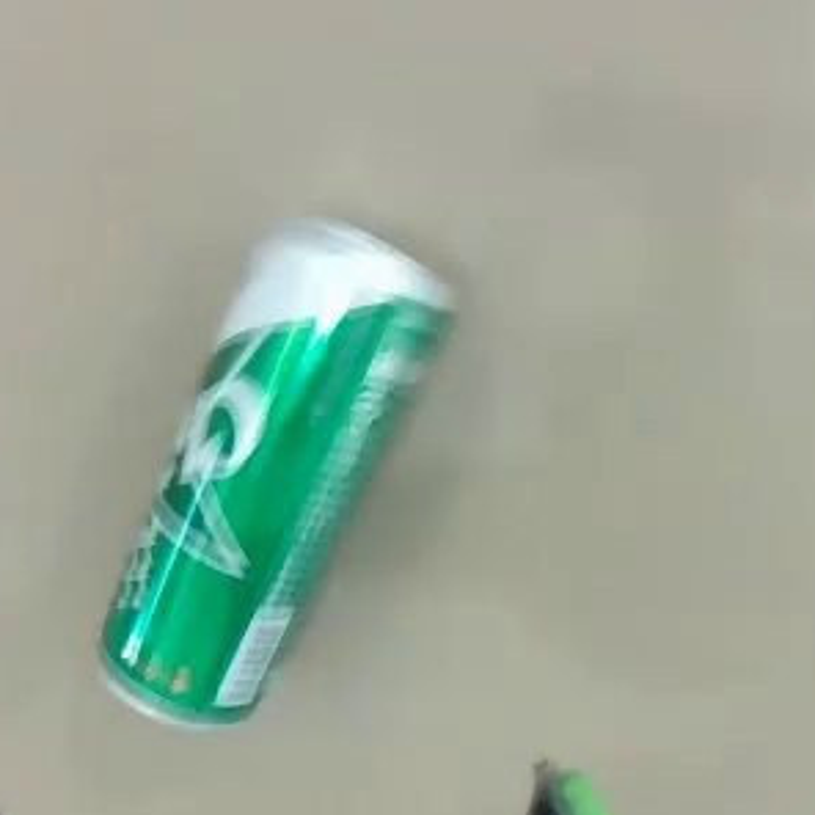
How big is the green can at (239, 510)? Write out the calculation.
Physical size ≈ 14.0 cm
Opposite edges: (140, 705), (376, 241)
Apparent size = √((376 - 140)² + (705 - 241)²) = 521 px
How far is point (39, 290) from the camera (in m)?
0.295
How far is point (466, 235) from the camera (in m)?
0.267
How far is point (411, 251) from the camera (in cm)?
27.2
